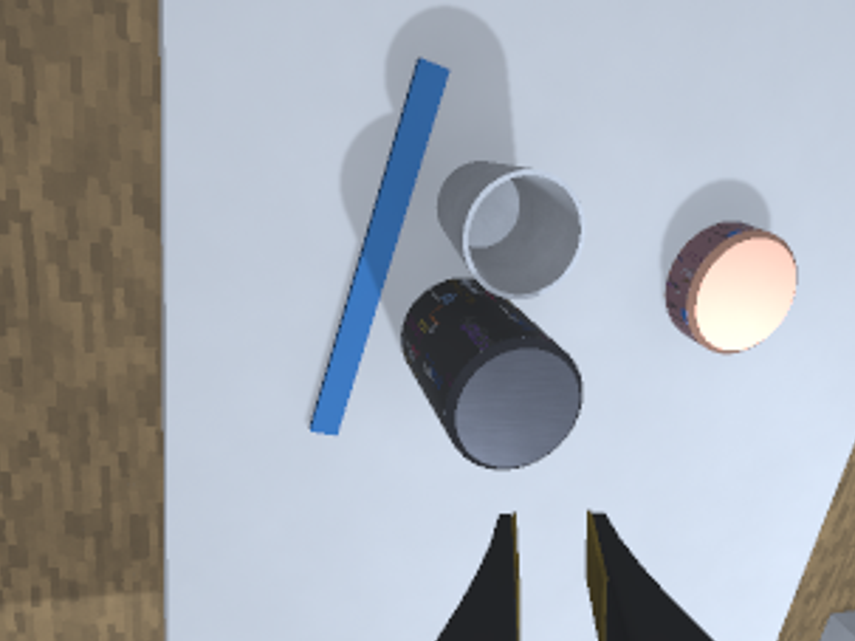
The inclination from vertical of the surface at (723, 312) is 90°.
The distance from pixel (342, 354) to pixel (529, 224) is 0.133 m.
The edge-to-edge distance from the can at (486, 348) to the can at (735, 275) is 0.109 m.
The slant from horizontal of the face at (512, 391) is 0°.
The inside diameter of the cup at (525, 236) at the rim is 0.060 m.
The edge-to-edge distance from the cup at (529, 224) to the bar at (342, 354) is 0.016 m.
